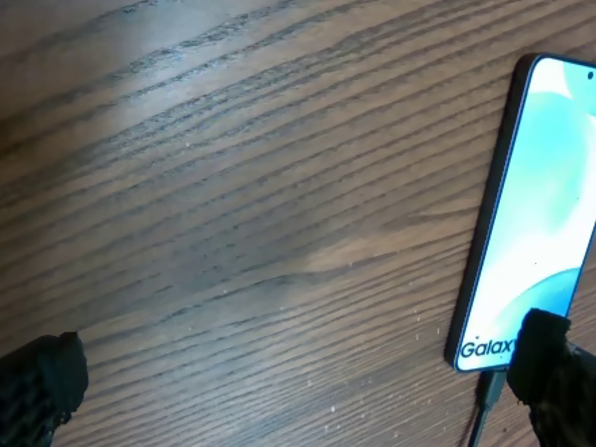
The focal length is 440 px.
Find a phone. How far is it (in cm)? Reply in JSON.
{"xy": [572, 96], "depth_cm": 19.7}
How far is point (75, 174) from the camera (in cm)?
13.9
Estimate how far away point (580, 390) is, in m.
0.081
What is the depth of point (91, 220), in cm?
14.5
